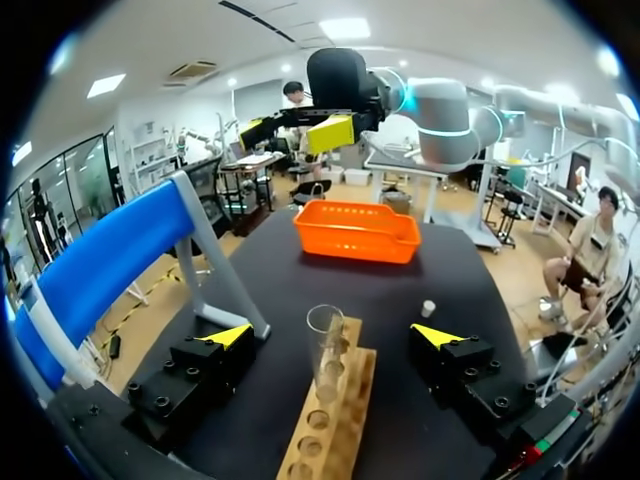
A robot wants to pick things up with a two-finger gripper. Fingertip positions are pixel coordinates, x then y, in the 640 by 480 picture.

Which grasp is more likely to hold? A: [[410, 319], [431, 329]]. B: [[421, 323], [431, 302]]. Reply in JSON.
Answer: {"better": "B", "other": "misses"}

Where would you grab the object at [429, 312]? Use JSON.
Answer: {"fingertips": [[416, 307], [436, 316]]}

